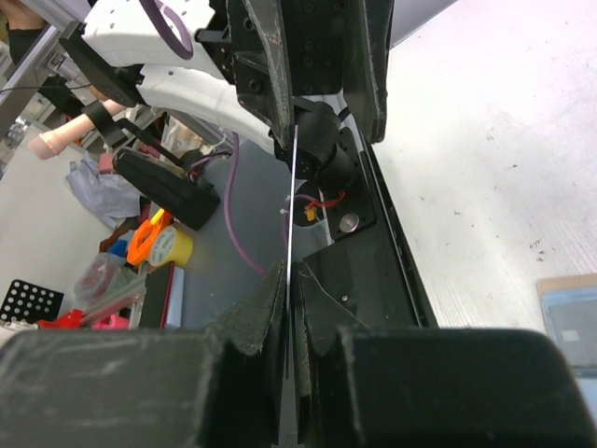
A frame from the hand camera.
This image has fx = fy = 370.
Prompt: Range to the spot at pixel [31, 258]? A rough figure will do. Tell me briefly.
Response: Looks like 2.2 m.

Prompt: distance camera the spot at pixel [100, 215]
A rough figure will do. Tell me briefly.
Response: It's roughly 2.6 m from the lens.

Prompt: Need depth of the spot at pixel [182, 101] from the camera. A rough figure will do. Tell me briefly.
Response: About 0.5 m.

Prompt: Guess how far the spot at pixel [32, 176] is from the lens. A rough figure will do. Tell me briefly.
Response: 2.4 m.

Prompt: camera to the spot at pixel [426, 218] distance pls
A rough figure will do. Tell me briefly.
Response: Looks like 0.4 m.

